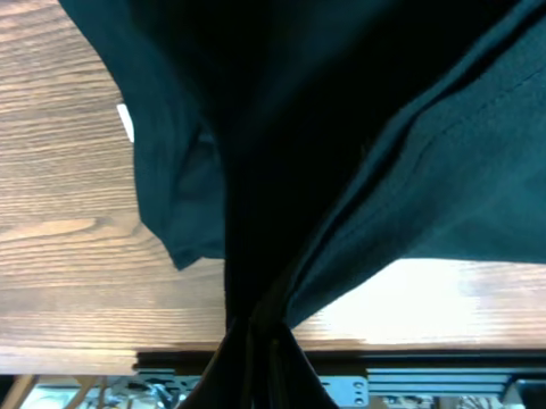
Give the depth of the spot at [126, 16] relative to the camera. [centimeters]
About 17.5 centimeters
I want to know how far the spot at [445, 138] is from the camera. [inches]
About 7.7 inches
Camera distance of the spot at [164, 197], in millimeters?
About 243 millimeters
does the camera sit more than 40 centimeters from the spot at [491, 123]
No
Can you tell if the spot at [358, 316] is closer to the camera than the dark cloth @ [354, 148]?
No
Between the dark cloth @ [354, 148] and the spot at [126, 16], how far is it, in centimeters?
About 12.9 centimeters
